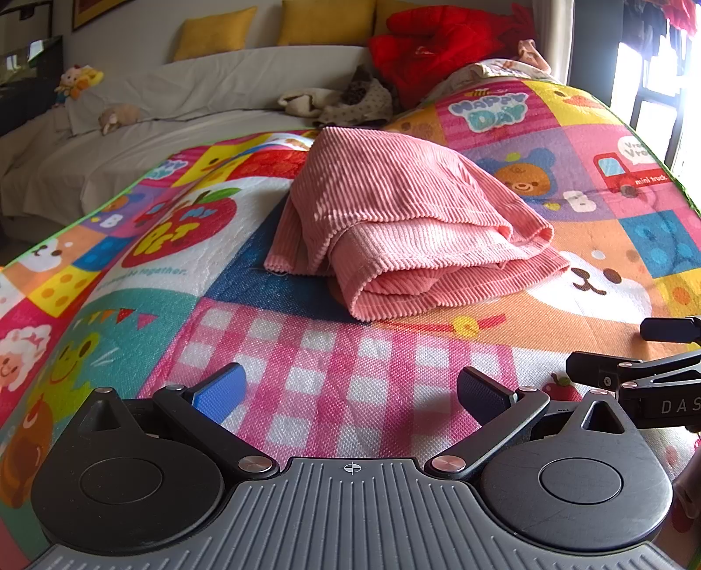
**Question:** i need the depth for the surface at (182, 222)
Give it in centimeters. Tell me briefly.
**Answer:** Close to 28.1 cm.

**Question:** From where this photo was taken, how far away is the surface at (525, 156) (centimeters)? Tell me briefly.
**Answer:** About 40.2 cm from the camera.

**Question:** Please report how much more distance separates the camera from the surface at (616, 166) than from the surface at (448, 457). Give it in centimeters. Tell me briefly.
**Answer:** About 25.5 cm.

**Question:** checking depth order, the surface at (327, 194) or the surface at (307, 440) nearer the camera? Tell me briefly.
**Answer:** Going with the surface at (307, 440).

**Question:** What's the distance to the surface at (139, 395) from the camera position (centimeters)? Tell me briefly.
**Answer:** Approximately 13.5 cm.

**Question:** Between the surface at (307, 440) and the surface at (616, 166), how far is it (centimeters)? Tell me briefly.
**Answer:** It comes to 49.0 cm.

